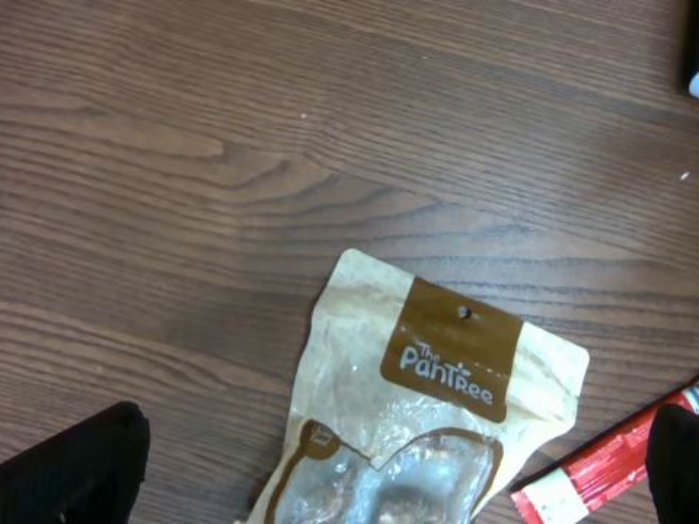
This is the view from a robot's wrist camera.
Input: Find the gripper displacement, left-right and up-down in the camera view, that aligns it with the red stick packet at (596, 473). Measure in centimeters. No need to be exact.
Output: 12 cm right, 15 cm down
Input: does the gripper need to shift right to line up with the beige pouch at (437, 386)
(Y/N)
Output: Y
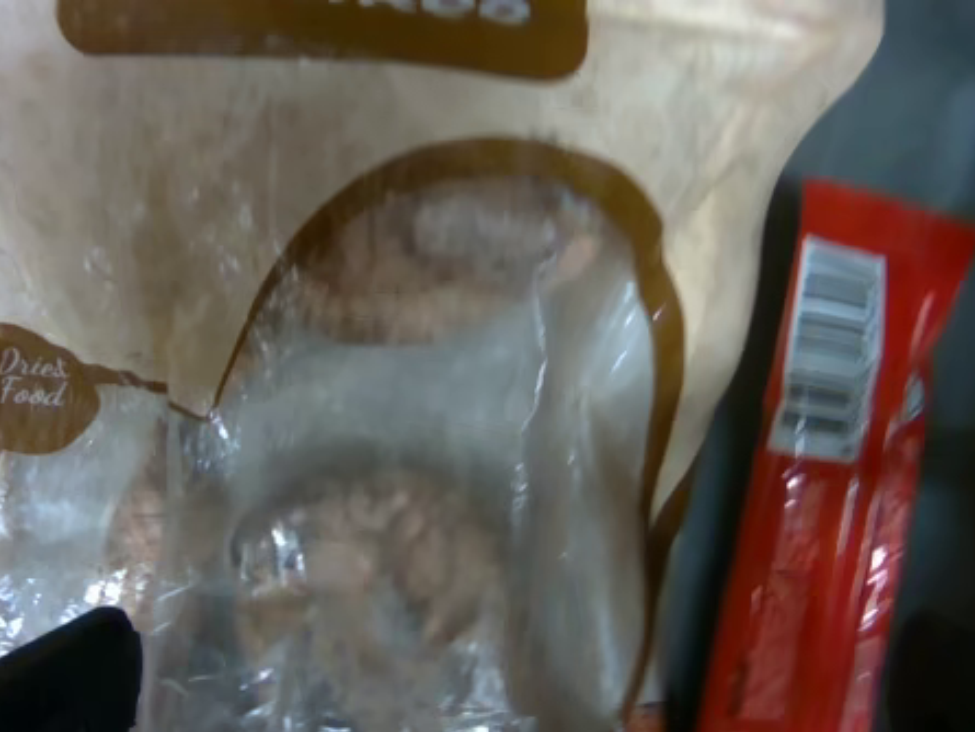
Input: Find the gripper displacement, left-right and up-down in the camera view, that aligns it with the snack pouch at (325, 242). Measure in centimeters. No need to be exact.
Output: 3 cm left, 4 cm up
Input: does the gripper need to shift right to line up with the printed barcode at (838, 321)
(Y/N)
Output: Y
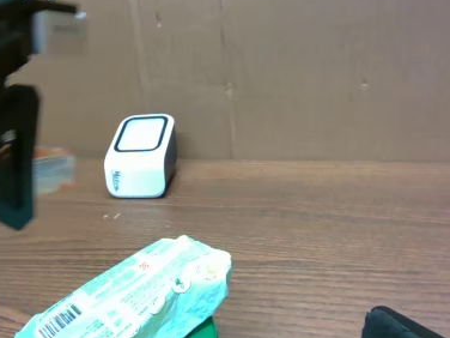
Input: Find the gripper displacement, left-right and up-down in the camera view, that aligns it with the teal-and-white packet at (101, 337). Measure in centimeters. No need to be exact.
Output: 4 cm left, 7 cm down
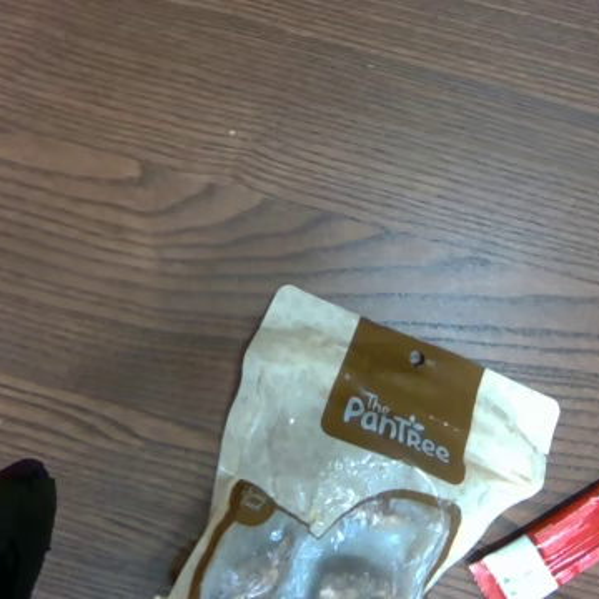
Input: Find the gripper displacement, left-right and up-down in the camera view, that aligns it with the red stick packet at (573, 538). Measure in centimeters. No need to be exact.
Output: 12 cm right, 15 cm down
